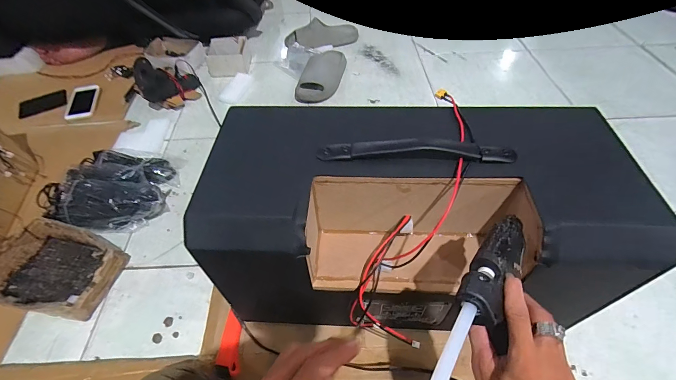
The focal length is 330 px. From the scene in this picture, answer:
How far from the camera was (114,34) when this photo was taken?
1.414 m

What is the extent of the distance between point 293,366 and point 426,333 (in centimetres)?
39.8

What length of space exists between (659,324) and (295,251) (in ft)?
2.311

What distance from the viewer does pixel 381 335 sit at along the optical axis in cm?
59.3

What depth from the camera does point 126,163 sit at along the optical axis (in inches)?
33.14

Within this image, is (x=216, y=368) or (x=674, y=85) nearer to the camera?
(x=216, y=368)

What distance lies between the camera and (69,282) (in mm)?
684

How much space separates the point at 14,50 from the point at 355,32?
1308mm

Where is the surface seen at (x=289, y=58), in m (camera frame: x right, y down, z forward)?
(-0.182, -0.488, 1.214)

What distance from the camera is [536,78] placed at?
113.8 cm

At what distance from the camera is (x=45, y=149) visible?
100.7cm

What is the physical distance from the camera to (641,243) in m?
0.403

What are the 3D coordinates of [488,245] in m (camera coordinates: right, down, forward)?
(0.153, 0.057, 0.332)

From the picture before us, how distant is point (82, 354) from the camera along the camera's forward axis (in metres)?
0.598

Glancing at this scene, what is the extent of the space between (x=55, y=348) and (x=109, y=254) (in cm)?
18.8

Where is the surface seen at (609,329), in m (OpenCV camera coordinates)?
(0.502, 0.258, 0.604)

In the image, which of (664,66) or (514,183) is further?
(664,66)

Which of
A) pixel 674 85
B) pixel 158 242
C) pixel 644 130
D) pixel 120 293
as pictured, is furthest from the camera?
pixel 674 85

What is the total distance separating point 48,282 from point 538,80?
4.874ft

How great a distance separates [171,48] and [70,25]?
0.412 metres

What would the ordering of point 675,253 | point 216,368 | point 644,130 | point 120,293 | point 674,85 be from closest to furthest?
point 675,253
point 216,368
point 120,293
point 644,130
point 674,85

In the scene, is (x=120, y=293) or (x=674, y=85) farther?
(x=674, y=85)

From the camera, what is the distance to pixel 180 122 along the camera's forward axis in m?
1.034
